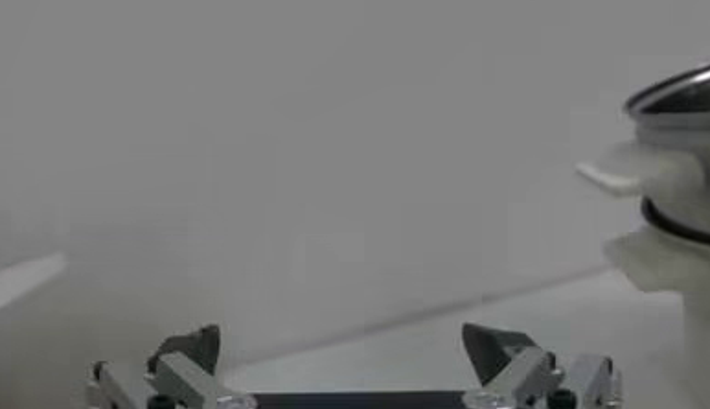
- the point at (24,120) camera range: 703 millimetres
- the point at (565,50) → the point at (403,188) length: 232 millimetres
- the point at (403,188) camera range: 710 millimetres
- the point at (565,50) depth from viewpoint: 675 millimetres
- 3D dist the point at (227,277) to the point at (282,385): 155 millimetres
- lens-to-point at (227,277) distance: 737 millimetres
- sensor-to-point at (282,385) distance: 657 millimetres
- depth to the point at (269,13): 671 millimetres
